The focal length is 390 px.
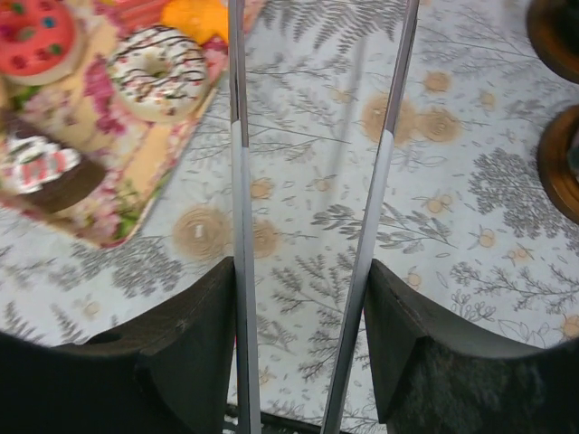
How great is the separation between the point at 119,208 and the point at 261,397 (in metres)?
0.17

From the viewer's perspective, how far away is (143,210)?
28.8cm

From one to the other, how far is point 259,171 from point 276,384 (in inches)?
6.12

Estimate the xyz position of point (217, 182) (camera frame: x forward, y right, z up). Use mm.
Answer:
(298, -54, 26)

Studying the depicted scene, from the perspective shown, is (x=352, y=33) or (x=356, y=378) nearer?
(x=356, y=378)

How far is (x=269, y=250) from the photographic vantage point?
289 mm

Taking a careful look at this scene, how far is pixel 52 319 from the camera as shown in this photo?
10.83 inches

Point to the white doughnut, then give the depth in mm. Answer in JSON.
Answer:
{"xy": [157, 72], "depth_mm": 277}

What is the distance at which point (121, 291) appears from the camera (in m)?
0.28

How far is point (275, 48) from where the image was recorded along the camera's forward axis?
32.2 cm

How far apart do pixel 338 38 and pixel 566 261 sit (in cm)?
25.6

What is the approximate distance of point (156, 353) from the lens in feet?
0.20

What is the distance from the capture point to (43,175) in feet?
0.83

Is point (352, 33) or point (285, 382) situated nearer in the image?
point (285, 382)

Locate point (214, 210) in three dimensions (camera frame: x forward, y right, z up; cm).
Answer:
(29.4, -5.5, 0.5)

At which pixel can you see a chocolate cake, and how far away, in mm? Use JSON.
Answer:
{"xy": [42, 171], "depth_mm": 254}

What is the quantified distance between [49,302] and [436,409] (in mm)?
290

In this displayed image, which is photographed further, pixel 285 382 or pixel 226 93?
pixel 226 93

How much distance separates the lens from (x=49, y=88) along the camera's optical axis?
0.991 feet
